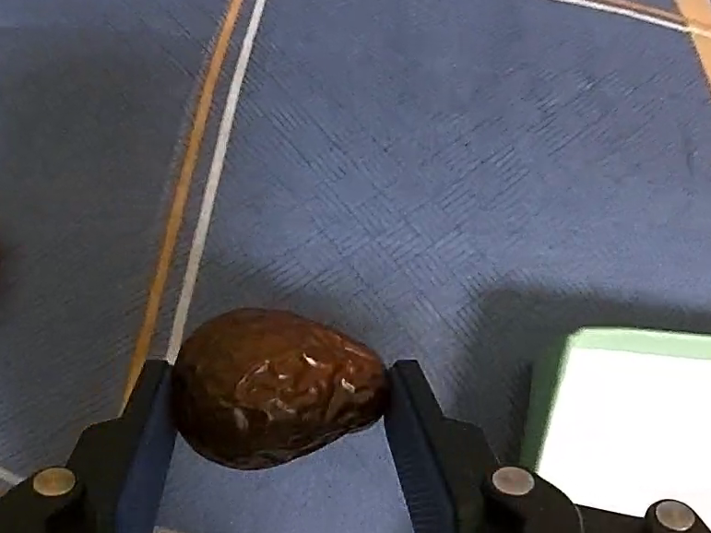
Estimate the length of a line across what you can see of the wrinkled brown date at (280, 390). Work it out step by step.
Physical size ≈ 3.0 cm
Endpoints: (280, 311), (280, 463)
Size in pixels = 463 - 311 = 152 px
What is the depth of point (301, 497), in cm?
14.2
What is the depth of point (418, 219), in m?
0.17
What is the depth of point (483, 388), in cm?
14.9
